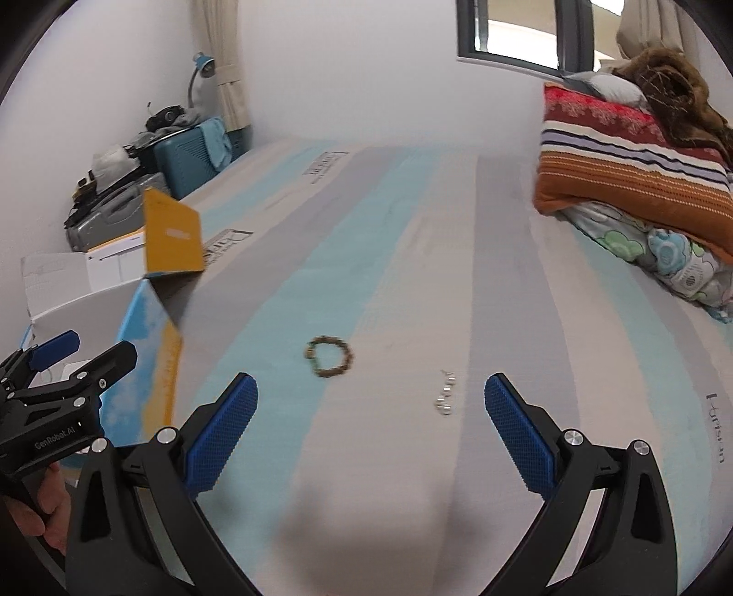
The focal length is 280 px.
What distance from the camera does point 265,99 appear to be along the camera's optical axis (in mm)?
1011

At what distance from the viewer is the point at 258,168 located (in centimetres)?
92.9

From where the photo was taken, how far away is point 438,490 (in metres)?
0.21

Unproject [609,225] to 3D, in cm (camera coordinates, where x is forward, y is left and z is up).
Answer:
(52.8, -61.4, 19.1)

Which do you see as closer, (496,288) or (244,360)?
(244,360)

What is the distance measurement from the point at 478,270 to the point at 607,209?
18.00 inches

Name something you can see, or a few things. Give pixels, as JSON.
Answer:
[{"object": "brown-green bead bracelet", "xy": [329, 356]}]

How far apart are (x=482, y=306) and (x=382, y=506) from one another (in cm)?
30.2

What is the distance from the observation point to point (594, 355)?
12.20 inches

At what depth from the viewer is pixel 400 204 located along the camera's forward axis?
2.224ft

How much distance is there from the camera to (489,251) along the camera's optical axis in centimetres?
52.0

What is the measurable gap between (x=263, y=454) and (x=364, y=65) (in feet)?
4.10

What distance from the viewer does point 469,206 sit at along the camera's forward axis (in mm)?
672

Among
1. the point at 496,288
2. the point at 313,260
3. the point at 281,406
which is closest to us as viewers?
the point at 281,406

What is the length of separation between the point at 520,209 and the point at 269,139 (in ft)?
3.79

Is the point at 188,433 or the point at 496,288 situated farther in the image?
the point at 496,288

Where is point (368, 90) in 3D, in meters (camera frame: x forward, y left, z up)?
(0.916, 0.024, 0.841)

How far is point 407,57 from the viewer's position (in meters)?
0.79
